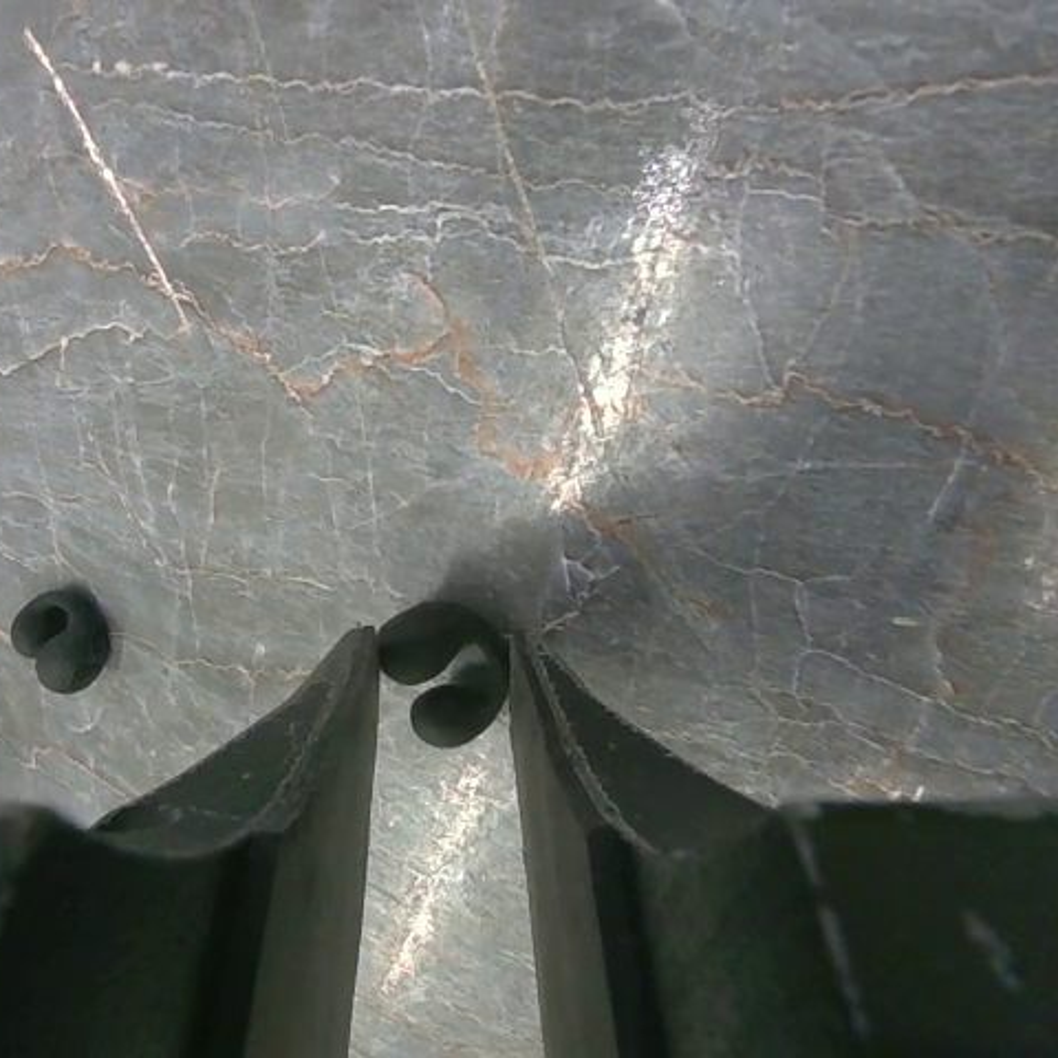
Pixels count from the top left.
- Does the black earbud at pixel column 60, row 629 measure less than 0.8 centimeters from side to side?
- No
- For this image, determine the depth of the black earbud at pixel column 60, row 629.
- Roughly 216 millimeters
